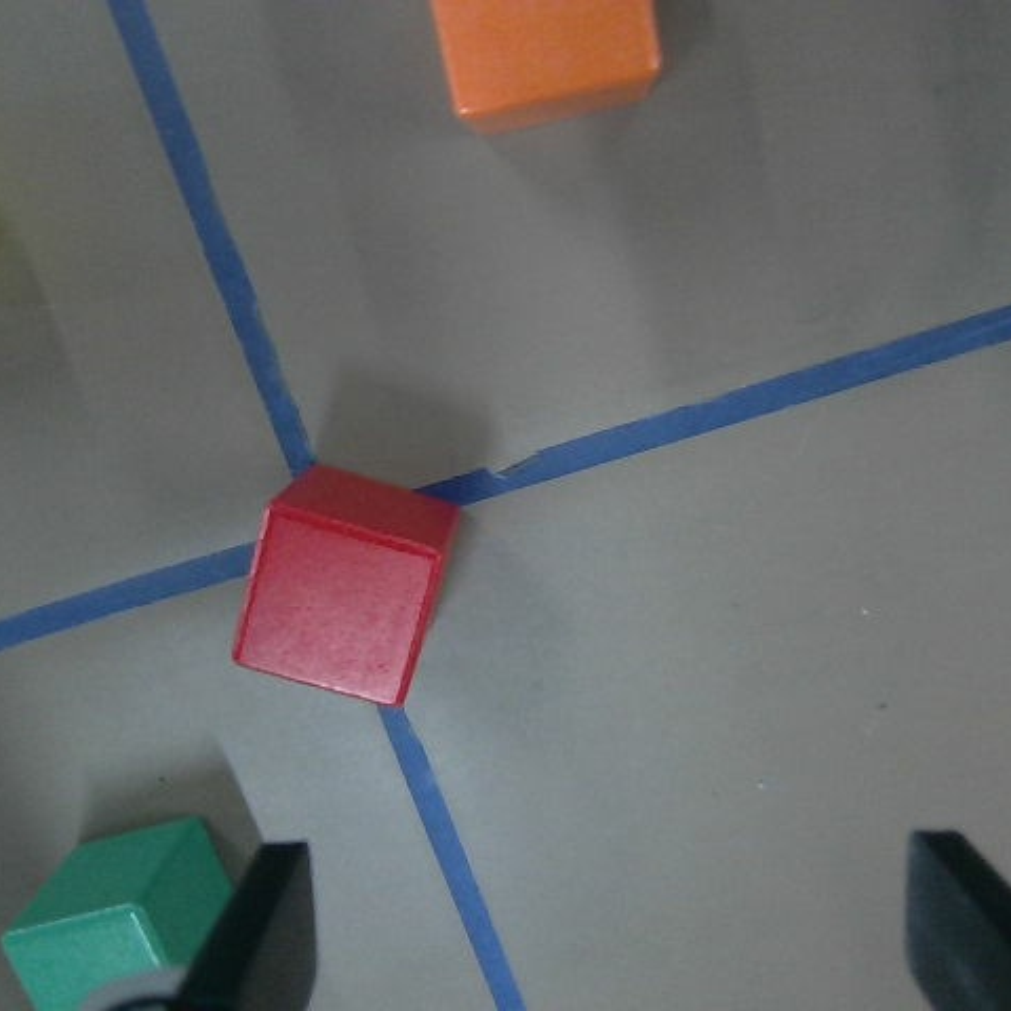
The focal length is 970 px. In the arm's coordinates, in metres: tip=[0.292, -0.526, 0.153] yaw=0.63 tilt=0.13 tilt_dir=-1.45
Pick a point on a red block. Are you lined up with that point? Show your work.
Red block: at (350, 552)
Spot straight below the gripper: (599, 592)
Error right in the picture: about -0.066 m
Error up in the picture: about 0.026 m
Picture right, in the arm's axes = (cos(yaw), sin(yaw)) = (cos(0.63), sin(0.63)) = (0.808, 0.589)
Picture up, in the arm's axes = (-sin(yaw), cos(yaw)) = (-0.589, 0.808)
Move = error right * picture right + error up * picture up = -0.066 * (0.808, 0.589) + 0.026 * (-0.589, 0.808) = (-0.069, -0.018) m
Goal = tip + move = (0.292, -0.526) + (-0.069, -0.018) = (0.223, -0.544) m
Distance to move = sqrt((-0.069)^2 + (-0.018)^2) = 0.071 m
Lined up (within 0.02 m)? 0.071 >= 0.02, so no
